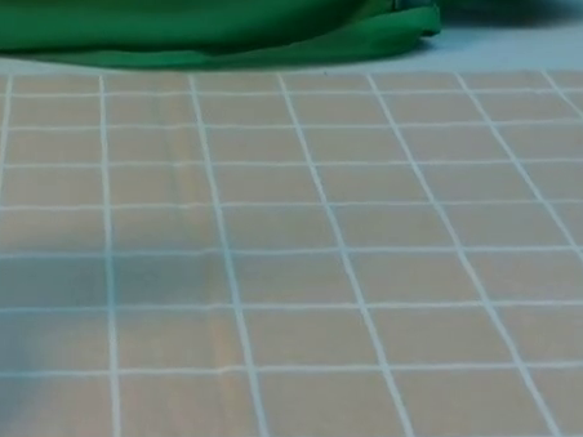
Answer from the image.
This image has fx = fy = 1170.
Input: How far back from the lens is pixel (330, 410)?
Output: about 39.7 cm
Input: How far back from the lens is pixel (72, 240)?
Output: about 47.7 cm
Input: How far back from the lens is pixel (453, 116)?
Output: about 61.2 cm
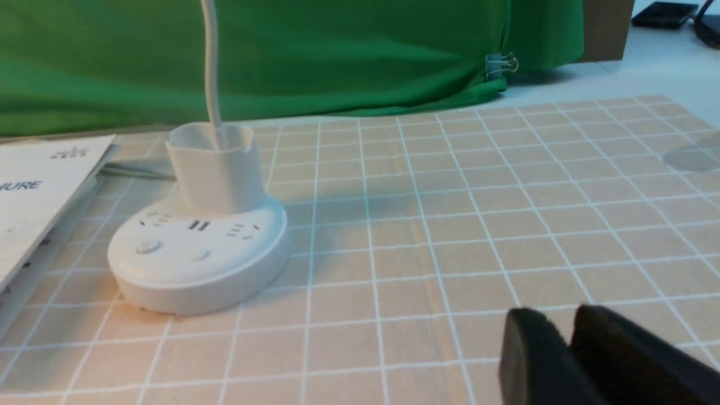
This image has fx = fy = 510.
Input: How far back from the lens is pixel (487, 285)?
Output: about 36.9 cm
Input: How far back from the lens is pixel (388, 248)?
Output: about 41.1 cm
Input: How far back from the lens is pixel (63, 388)?
Output: about 31.1 cm
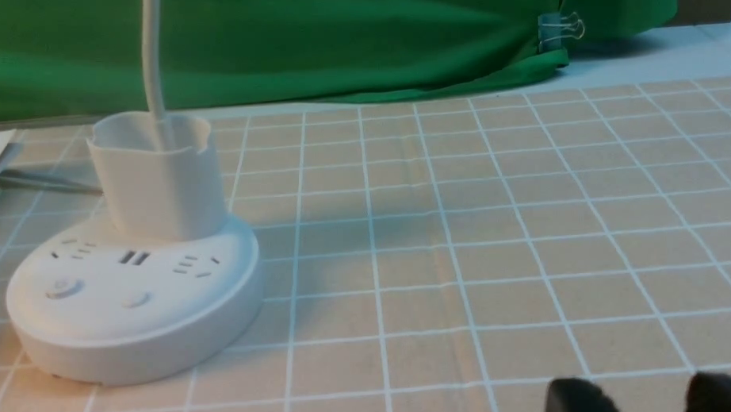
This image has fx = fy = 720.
Input: How far back from the lens is pixel (536, 336)?
Output: about 36.8 cm
Input: How far back from the lens is pixel (575, 132)?
Output: about 56.6 cm
Input: How far back from the lens is pixel (465, 390)?
Output: about 33.8 cm
